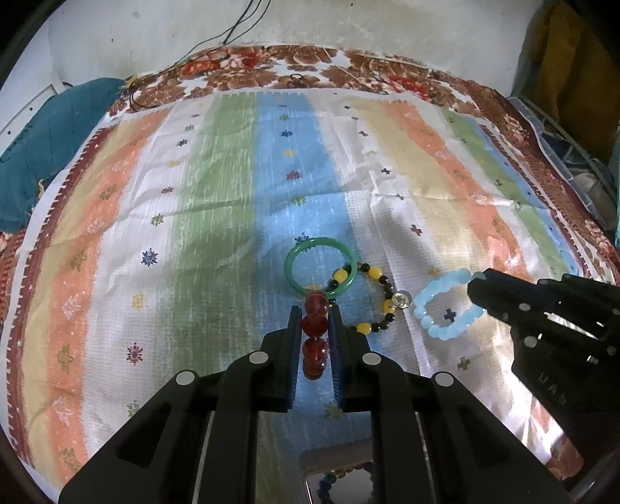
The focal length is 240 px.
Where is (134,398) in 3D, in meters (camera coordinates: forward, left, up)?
(0.144, 0.168, -0.133)

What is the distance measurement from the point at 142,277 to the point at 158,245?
44 millimetres

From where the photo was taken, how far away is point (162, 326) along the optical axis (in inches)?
7.53

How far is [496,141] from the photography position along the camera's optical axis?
1.816ft

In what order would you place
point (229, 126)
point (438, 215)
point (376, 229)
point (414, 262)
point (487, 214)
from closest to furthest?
point (414, 262), point (376, 229), point (438, 215), point (487, 214), point (229, 126)

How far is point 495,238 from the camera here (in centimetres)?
30.2

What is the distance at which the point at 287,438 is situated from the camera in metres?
0.155

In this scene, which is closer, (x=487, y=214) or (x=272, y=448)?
(x=272, y=448)

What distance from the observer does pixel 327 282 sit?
0.792 feet

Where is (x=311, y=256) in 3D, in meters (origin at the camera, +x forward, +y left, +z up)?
(0.257, 0.003, 0.000)

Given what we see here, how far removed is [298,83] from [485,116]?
2.310 feet

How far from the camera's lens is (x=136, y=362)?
0.540 ft

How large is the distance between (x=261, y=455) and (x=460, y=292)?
26.5 cm

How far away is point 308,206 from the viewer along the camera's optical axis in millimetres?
287

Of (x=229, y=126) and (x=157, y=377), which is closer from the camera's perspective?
(x=157, y=377)

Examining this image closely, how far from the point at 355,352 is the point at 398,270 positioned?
0.189m

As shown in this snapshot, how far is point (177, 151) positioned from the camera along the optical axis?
330 millimetres

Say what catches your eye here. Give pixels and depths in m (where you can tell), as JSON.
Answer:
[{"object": "striped cloth", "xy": [217, 202], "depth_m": 0.283}, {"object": "green bangle", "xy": [321, 267]}, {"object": "floral blanket", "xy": [310, 65], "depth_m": 0.567}, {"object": "red bead bracelet", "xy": [316, 333]}]
